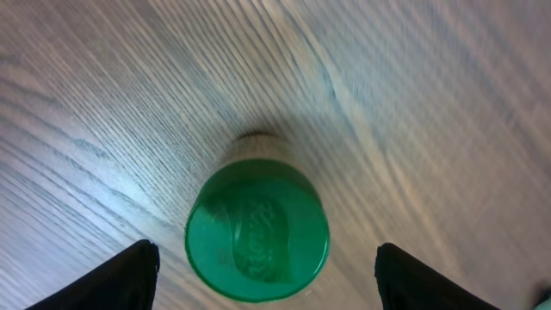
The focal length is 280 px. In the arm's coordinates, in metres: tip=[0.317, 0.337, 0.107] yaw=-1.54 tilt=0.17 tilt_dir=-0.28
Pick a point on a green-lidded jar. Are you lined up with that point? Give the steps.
Green-lidded jar: pixel (256, 236)
Spot straight below the gripper: (270, 221)
Error right in the image ≈ -0.005 m
Error up in the image ≈ -0.006 m
Image right, in the arm's axes = (cos(yaw), sin(yaw)) = (cos(-1.54), sin(-1.54)) = (0.031, -1.000)
Image up, in the arm's axes = (-sin(yaw), cos(yaw)) = (1.000, 0.031)
Move = error right · image right + error up · image up = -0.005 · (0.031, -1.000) + (-0.006) · (1.000, 0.031) = (-0.006, 0.005) m
Target = tip + move = (0.317, 0.337) + (-0.006, 0.005) = (0.311, 0.342) m
Length of the move = √((-0.006)² + 0.005²) = 0.008 m
Lined up (within 0.02 m)? 0.008 < 0.02, so yes
